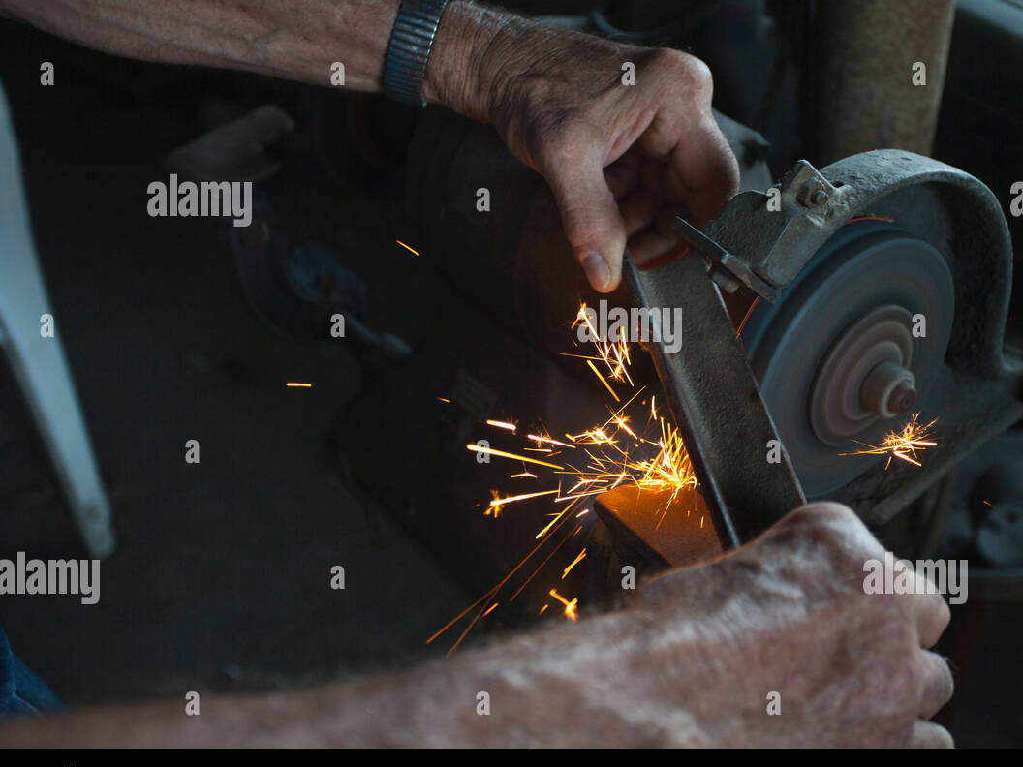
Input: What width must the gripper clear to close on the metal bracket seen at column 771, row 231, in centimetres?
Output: About 4.2 cm, judging by the image.
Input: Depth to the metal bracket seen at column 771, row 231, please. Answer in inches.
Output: About 23.3 in.
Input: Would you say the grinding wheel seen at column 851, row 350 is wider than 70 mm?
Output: Yes
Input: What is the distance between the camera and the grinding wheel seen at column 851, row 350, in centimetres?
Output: Depth: 67.8 cm.
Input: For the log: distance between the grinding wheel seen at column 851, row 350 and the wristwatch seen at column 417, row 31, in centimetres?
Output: 28.3 cm
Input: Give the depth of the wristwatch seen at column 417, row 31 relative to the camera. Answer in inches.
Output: It's 28.3 in away.
